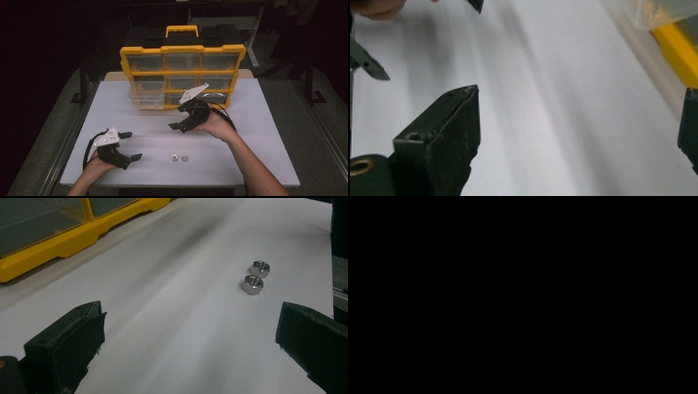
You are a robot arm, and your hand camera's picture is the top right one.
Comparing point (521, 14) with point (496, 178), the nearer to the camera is point (496, 178).
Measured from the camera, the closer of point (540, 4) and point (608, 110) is point (608, 110).
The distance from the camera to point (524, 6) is 33.1 centimetres.
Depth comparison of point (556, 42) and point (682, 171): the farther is point (556, 42).
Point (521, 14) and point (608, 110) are 15.6 centimetres apart.
